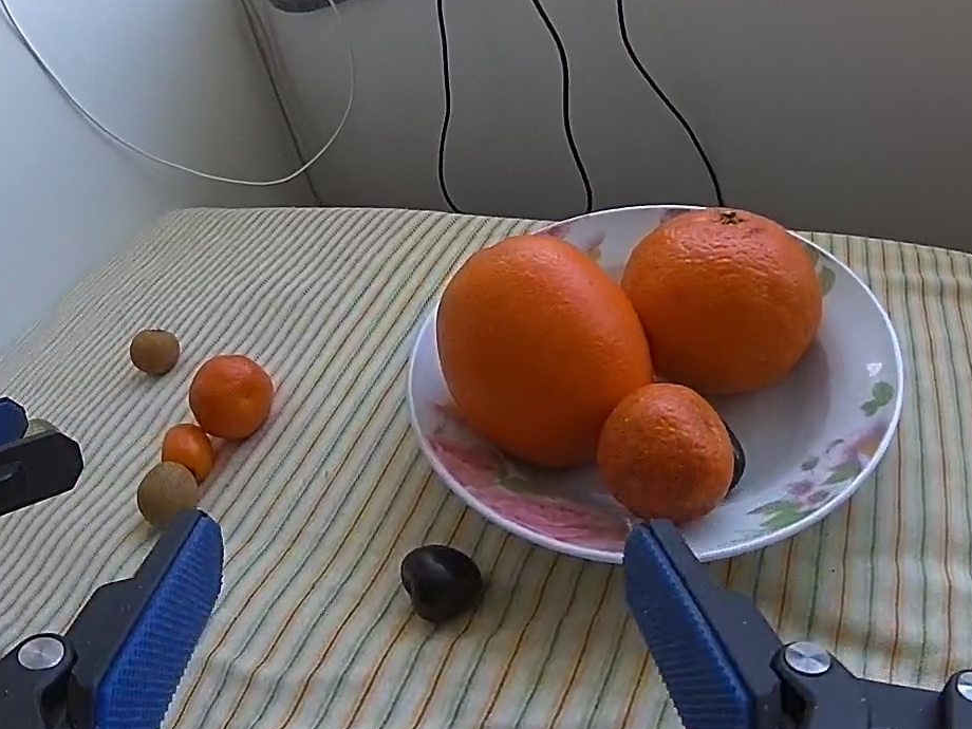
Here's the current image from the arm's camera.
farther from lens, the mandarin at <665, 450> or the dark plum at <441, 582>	dark plum
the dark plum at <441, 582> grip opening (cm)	2
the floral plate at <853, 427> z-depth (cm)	17
